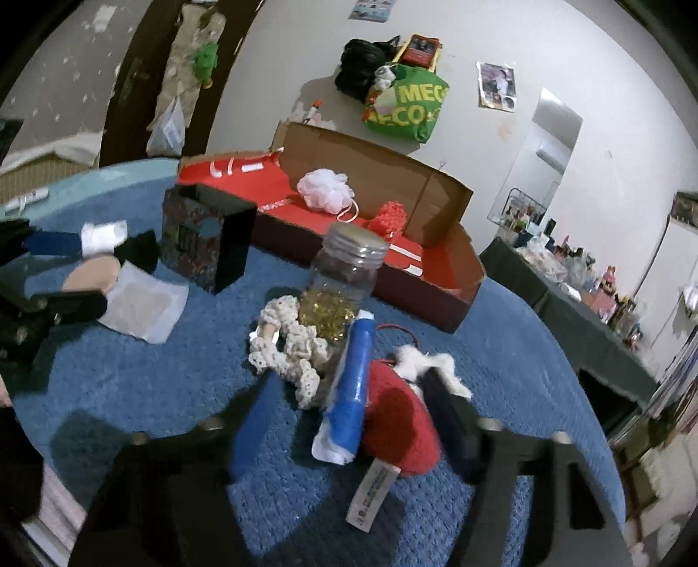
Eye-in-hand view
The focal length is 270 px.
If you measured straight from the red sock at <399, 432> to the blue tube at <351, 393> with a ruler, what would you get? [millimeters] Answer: Roughly 30 mm in a straight line.
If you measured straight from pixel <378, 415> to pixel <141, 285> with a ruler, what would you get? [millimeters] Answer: Roughly 174 mm in a straight line.
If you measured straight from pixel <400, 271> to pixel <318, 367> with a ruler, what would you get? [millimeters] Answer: Roughly 121 mm in a straight line.
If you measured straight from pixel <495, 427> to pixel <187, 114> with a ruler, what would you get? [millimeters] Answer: Roughly 1717 mm in a straight line.
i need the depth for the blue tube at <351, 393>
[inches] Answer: It's 4.5 in away.
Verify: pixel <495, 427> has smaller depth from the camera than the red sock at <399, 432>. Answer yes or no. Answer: yes
